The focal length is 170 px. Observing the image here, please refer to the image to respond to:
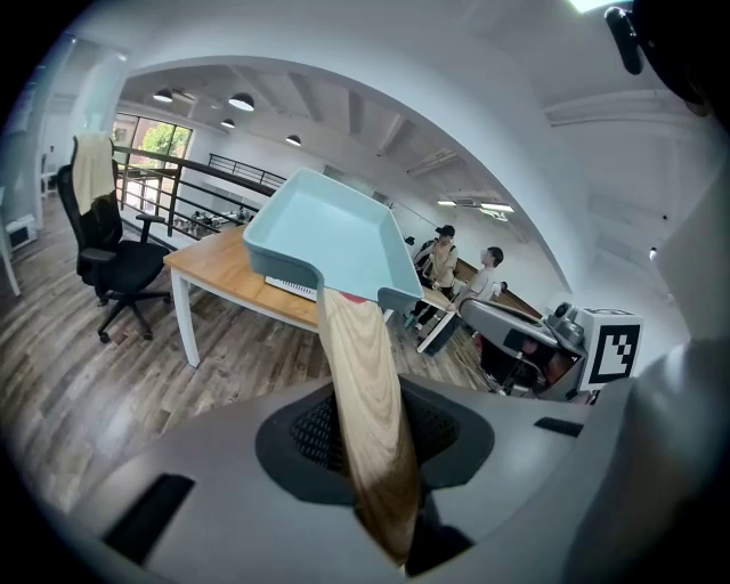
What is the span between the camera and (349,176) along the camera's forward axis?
6006mm

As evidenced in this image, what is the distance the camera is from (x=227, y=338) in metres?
1.065

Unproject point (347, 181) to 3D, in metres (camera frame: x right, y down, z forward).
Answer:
(-0.739, -4.320, 6.144)

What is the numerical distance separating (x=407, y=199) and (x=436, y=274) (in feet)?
17.171

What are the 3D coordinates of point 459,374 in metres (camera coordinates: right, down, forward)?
(1.313, 1.188, 2.120)

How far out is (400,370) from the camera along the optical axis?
173.8cm

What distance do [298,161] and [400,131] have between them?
3681 mm

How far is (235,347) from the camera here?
1.048 meters

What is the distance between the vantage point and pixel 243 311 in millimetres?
1346

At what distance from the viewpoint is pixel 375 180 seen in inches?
229.23

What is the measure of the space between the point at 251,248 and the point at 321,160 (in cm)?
707.6

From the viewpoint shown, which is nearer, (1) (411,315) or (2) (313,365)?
(2) (313,365)

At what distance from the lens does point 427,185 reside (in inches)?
230.22

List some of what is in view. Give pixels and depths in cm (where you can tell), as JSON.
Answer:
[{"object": "handle", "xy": [368, 398]}, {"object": "pan", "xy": [330, 241], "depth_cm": 20.1}]

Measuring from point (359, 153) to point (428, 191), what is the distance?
2945 millimetres

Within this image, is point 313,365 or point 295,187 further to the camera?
point 313,365

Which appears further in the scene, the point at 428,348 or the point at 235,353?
the point at 428,348

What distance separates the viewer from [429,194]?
6065 millimetres
